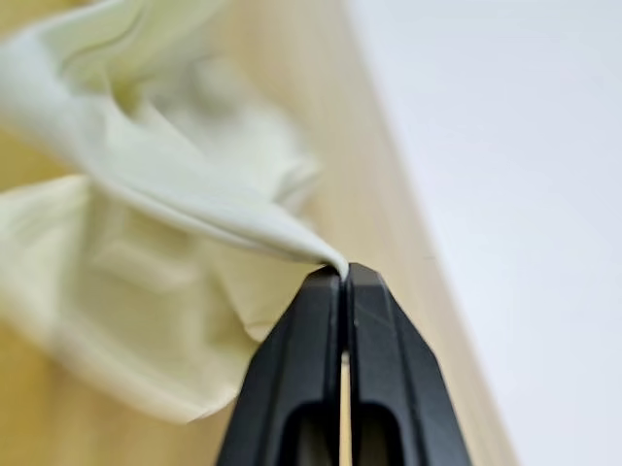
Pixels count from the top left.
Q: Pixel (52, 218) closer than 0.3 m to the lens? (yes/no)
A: Yes
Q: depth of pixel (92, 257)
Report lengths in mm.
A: 173 mm
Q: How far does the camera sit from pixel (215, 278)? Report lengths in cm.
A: 18.5 cm
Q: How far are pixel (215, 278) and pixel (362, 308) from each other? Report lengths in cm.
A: 13.9 cm
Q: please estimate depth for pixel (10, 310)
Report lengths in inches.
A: 5.9 in
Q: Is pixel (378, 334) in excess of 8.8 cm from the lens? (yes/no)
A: No
